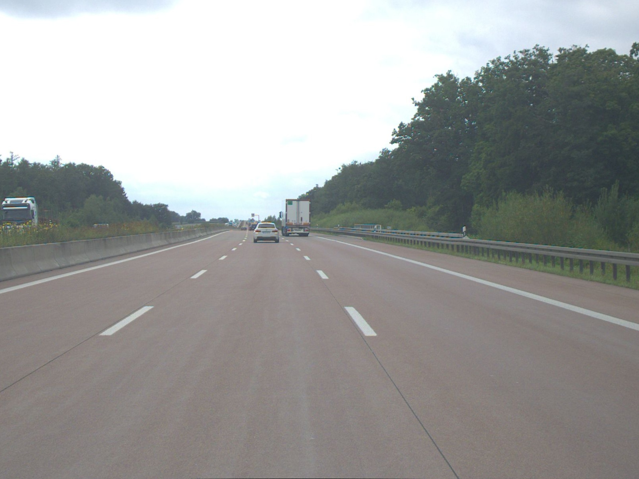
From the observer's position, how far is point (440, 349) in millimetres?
16225

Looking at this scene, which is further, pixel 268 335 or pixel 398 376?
pixel 268 335

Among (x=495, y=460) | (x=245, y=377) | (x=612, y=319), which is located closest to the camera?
(x=495, y=460)

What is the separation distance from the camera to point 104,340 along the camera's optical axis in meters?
17.0

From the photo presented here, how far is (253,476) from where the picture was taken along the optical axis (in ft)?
26.8

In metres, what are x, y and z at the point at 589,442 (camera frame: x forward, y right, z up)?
(9.50, 1.86, -1.39)

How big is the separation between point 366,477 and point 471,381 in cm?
509

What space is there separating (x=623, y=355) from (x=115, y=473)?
28.5 ft

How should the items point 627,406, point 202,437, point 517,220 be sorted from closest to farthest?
1. point 202,437
2. point 627,406
3. point 517,220

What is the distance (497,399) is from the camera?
38.8 ft

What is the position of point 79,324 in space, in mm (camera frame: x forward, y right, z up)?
(19585, -3439, -1215)

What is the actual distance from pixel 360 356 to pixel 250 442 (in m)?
5.97

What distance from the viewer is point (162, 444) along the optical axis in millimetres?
9310

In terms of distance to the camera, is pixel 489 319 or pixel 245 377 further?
pixel 489 319

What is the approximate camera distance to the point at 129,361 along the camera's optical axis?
14612 millimetres

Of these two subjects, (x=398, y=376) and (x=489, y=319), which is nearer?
(x=398, y=376)

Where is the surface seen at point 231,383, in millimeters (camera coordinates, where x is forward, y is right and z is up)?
(12735, -816, -1331)

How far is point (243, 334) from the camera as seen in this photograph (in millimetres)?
18125

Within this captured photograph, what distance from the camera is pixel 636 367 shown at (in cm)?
1436

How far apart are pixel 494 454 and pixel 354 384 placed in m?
3.79

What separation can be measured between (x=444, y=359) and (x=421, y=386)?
2530mm

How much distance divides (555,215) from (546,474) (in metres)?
56.4

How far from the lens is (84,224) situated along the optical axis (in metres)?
50.0
